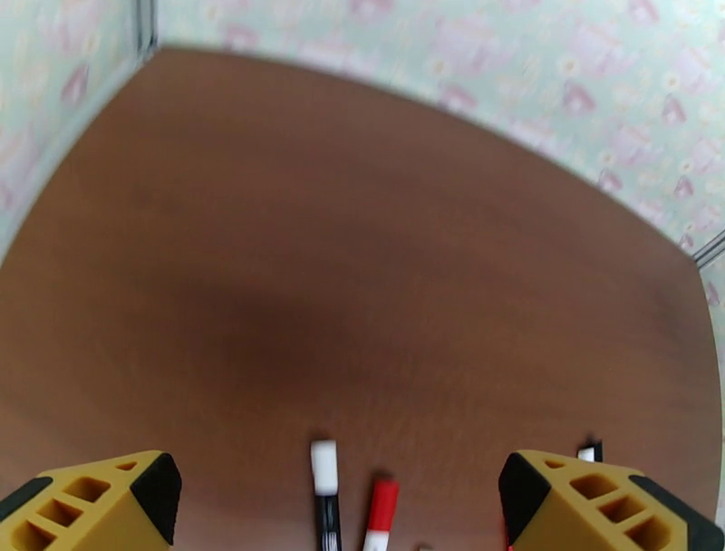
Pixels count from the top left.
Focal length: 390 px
the red cap at column 386, row 488 depth along approach from fingertips (m)	0.077
fingertip plane to the black pen at column 323, row 450 (m)	0.099
vertical error from the gripper's centerline to the red cap at column 386, row 488, wrist view (m; count up as positive)	-0.131
the red cap at column 386, row 488 side relative to gripper (left/right)	right
the black pen at column 323, row 450 lateral offset from jaws (m; use signs: + is right)	-0.016
